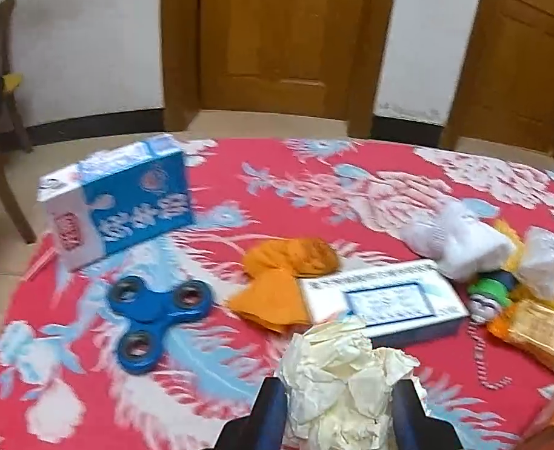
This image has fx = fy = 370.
estimated depth of the spot at pixel x=381, y=323 (metres): 0.184
the spot at pixel x=226, y=182 depth estimate (metres): 0.332
depth of the spot at pixel x=529, y=62 (metres): 1.549
